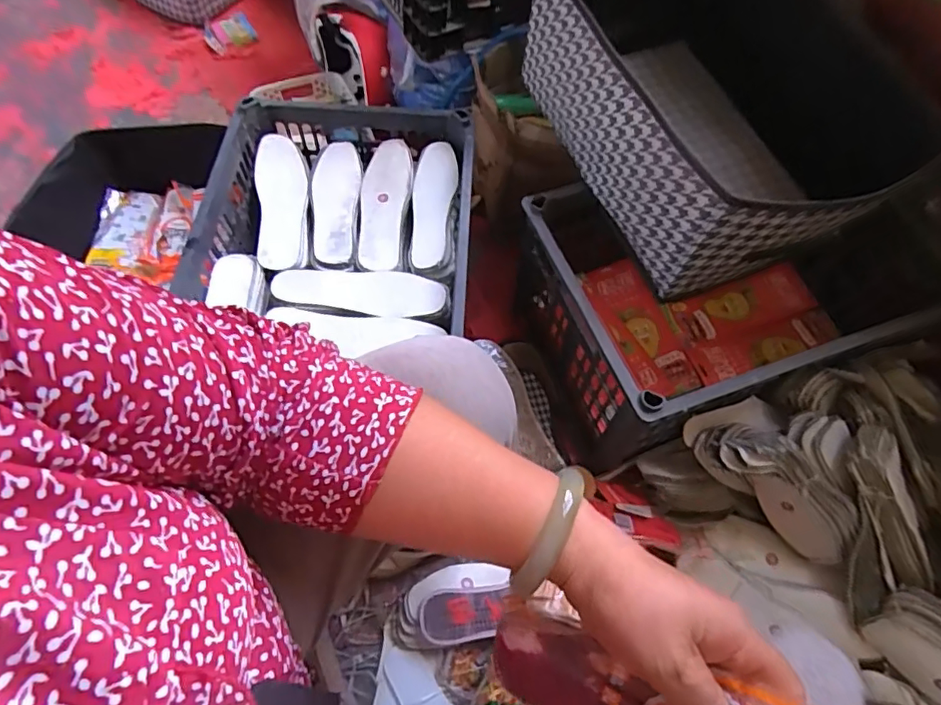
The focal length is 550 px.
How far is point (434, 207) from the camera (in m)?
0.775
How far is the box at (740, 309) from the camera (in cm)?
86.6
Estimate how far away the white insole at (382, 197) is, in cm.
79.2
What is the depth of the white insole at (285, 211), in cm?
77.6
